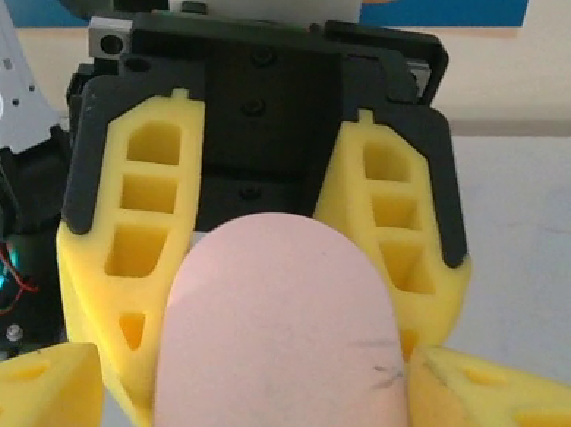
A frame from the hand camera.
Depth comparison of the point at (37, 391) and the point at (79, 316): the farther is the point at (79, 316).
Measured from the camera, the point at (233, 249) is 0.10m away.
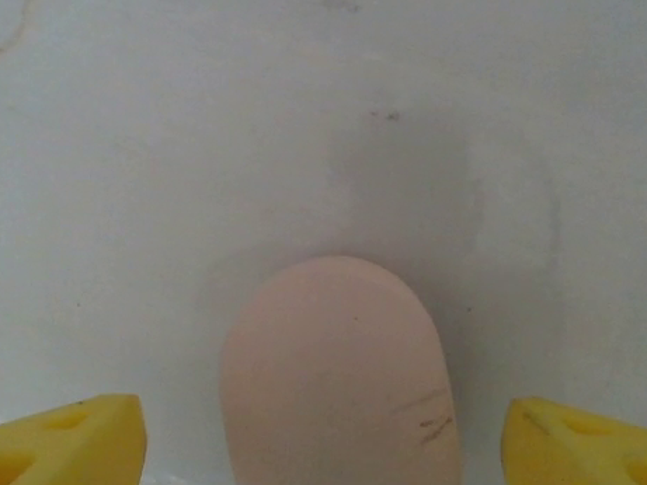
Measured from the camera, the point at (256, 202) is 0.12m away.
